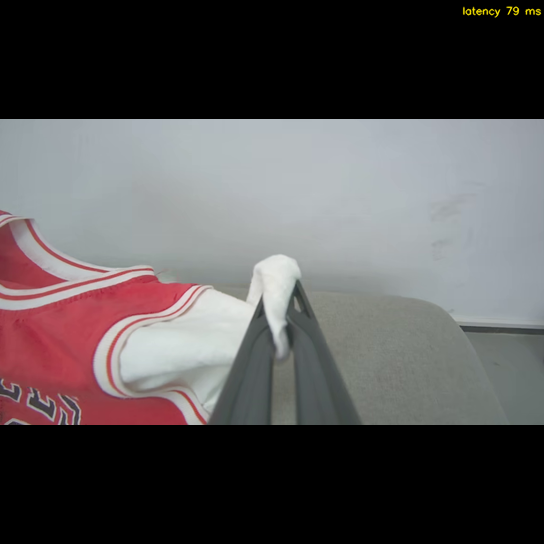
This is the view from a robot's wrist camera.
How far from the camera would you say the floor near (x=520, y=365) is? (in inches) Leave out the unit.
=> 25.5
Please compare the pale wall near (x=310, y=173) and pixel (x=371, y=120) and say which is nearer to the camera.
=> pixel (x=371, y=120)
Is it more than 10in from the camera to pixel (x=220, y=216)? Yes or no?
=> Yes
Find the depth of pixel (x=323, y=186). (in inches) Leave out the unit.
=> 17.6
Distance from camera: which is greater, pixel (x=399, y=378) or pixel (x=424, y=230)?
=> pixel (x=424, y=230)
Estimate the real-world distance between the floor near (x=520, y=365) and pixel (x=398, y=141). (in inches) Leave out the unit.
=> 31.9
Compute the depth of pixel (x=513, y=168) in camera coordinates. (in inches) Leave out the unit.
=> 14.9
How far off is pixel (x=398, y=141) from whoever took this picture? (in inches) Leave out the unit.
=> 14.8
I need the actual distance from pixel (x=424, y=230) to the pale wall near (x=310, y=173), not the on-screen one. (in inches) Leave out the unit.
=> 11.2
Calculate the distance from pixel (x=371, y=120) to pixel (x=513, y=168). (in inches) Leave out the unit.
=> 11.2
